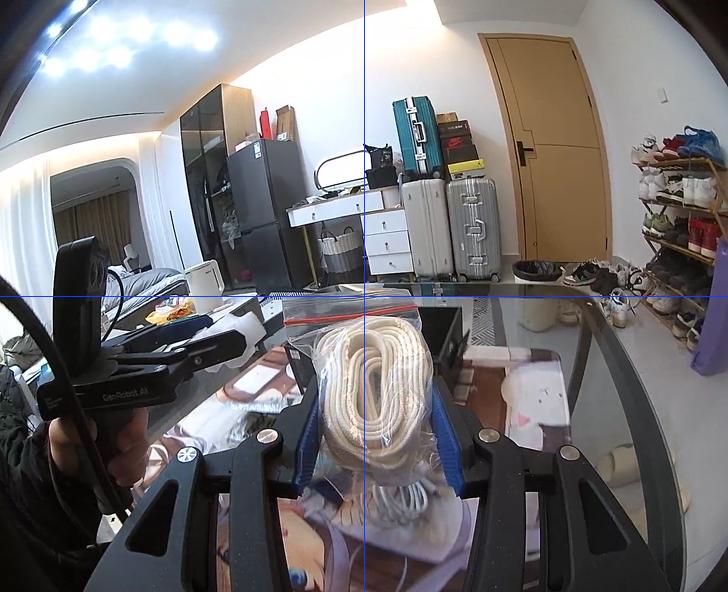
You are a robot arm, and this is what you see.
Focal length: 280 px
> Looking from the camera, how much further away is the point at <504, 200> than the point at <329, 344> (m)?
around 1.91 meters
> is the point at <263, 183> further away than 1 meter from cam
yep
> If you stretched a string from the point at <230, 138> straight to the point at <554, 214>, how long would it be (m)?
around 3.07 meters
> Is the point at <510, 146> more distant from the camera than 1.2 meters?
yep
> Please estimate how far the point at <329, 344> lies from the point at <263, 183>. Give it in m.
around 2.48 meters
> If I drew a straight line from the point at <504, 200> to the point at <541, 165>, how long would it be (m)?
around 0.48 meters
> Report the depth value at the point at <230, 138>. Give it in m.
around 2.04 meters
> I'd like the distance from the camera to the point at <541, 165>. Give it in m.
around 1.79 meters
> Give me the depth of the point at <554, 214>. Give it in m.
around 1.93 meters
